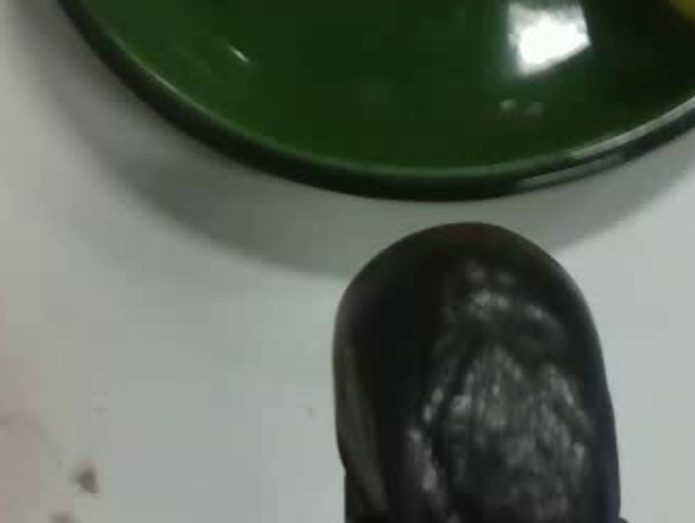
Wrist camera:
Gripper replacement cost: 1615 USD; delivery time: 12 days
Operator: Seen from the camera, which is farther off, the green plate at (236, 81) or the spot at (481, 432)? Return JSON.
Robot: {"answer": "green plate"}
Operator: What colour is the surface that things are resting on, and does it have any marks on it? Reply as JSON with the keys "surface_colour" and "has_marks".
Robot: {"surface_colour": "white", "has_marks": true}
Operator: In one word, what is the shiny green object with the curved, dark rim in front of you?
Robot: Plate
Operator: How far are the green plate at (236, 81) and the spot at (481, 432) from each other in meters? Return JSON.
Robot: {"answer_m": 0.20}
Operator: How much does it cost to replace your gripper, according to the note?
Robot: 1615 USD
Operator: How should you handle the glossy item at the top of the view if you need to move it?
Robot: Grip it gently by the rim and keep it level so that anything on it doesn't slide off.
